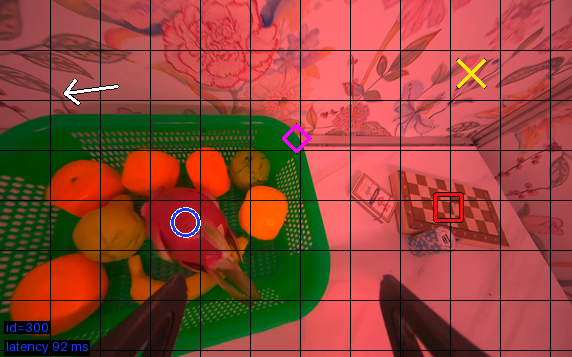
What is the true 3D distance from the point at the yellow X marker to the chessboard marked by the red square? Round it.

10 in

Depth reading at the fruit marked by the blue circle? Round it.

9 in

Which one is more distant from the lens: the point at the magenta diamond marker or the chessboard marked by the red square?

The chessboard marked by the red square

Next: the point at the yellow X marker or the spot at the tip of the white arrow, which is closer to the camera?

The spot at the tip of the white arrow

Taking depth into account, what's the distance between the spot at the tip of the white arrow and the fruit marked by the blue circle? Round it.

11 in

